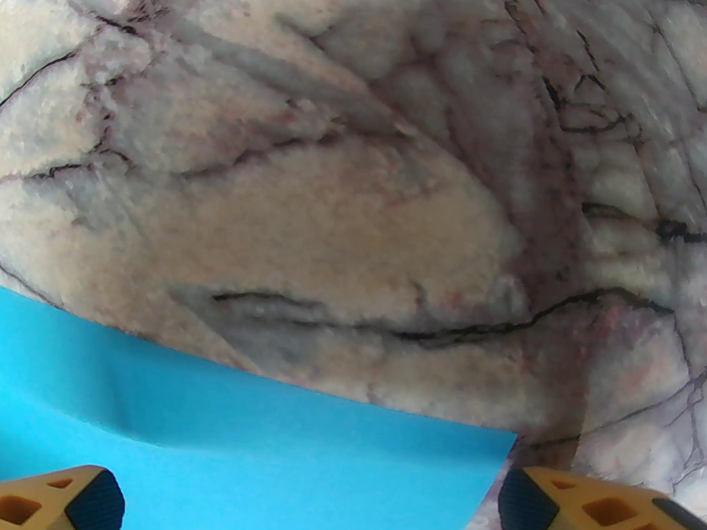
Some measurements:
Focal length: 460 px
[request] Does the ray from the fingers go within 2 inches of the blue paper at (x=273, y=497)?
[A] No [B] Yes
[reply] [B]
